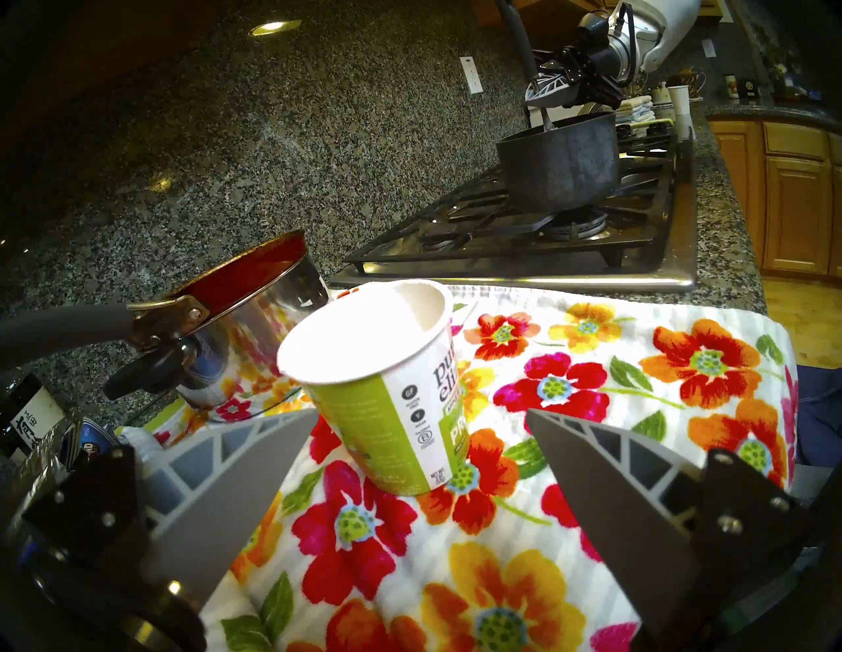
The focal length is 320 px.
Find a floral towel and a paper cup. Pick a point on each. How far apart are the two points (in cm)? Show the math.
Floral towel: pixel (483, 562), depth ≈ 12.9 cm
Paper cup: pixel (387, 424), depth ≈ 13.2 cm
Offset in the image plane ≈ 7.5 cm
Depth offset = 13.2 − 12.9 = 0.3 cm
Total distance = √(offset in the image plane² + depth offset²) = √(7.5² + 0.3²) = 7.5 cm
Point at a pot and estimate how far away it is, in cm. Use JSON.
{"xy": [209, 340], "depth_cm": 23.9}
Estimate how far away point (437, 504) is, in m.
0.161
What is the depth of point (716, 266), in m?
0.234
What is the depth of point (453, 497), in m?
0.161
